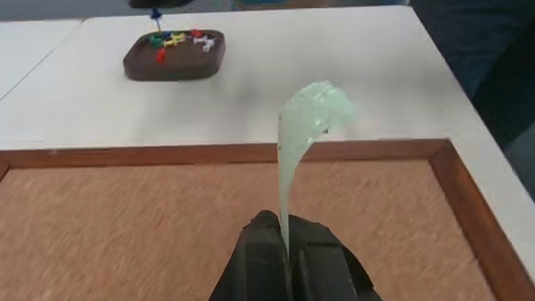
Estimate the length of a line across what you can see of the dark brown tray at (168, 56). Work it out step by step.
Real size: about 9.2 cm
Endpoints: (124, 58), (222, 54)
Apparent size = sqrt((222 - 124)^2 + (58 - 54)^2) = 98 px
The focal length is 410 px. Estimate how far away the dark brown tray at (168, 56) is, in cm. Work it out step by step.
Depth = focal length * real size / apparent size = 410 * 9.2 / 98 = 38.5 cm
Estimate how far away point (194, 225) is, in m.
0.212
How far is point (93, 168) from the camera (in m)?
0.255
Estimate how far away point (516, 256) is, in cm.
18.3
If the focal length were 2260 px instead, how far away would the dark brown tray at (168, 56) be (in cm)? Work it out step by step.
Depth = focal length * real size / apparent size = 2260 * 9.2 / 98 = 212.2 cm
